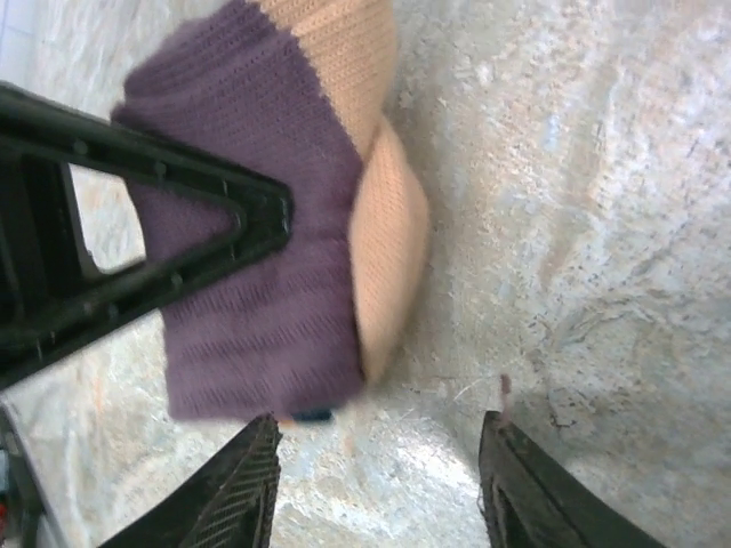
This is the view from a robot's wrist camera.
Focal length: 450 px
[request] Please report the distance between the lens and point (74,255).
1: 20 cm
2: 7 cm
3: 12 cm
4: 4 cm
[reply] 3
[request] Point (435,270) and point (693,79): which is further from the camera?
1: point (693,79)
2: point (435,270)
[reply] 2
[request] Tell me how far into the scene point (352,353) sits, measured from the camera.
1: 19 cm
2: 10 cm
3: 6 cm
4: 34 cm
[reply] 2
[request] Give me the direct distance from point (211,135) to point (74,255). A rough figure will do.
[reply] 5 cm
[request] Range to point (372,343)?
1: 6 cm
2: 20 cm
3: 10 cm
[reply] 3
